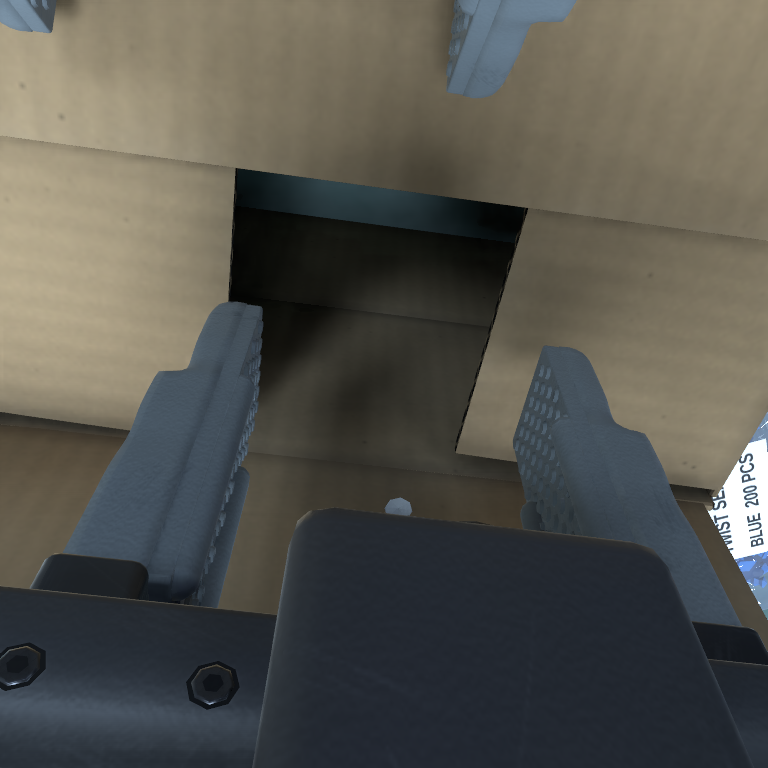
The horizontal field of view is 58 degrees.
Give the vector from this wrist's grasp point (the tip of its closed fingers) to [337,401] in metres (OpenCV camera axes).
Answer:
(-0.019, 0.008, 0.079)

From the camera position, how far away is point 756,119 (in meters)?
0.154

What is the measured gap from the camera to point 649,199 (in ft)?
0.540

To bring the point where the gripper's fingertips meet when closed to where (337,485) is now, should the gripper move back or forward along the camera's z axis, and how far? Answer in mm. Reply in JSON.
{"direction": "forward", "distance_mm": 44}

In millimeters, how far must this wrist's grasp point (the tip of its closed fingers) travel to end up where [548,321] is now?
53

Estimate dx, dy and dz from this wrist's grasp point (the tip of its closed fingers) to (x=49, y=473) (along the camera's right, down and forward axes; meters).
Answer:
(-0.095, 0.026, 0.032)

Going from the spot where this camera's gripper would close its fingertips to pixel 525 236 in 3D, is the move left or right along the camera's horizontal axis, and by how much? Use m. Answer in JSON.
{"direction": "right", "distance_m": 0.033}

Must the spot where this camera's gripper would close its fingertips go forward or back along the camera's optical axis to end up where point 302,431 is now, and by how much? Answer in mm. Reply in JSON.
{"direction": "forward", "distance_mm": 63}

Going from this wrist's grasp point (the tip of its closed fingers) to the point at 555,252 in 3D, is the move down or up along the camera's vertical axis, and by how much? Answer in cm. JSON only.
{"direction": "up", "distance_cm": 3.2}

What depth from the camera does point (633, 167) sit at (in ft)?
0.526

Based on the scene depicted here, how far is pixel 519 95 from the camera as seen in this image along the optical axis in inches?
5.99

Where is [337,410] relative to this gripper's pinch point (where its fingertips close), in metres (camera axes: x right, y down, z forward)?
(-0.018, 0.011, 0.075)

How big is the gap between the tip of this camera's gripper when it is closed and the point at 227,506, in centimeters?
5.0

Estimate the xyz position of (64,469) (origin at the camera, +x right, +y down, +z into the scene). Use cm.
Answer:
(-8.9, 2.4, 19.3)

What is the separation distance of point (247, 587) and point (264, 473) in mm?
42

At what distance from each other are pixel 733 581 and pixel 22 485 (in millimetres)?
196

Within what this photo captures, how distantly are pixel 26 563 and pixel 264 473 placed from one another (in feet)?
0.213

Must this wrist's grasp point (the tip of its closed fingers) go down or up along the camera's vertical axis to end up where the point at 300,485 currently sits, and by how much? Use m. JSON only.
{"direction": "down", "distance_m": 0.031}

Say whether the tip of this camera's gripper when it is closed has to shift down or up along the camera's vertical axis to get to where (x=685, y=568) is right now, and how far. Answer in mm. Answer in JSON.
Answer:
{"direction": "down", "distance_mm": 28}

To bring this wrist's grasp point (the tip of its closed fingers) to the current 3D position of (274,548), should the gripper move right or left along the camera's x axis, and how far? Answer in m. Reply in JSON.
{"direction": "left", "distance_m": 0.031}
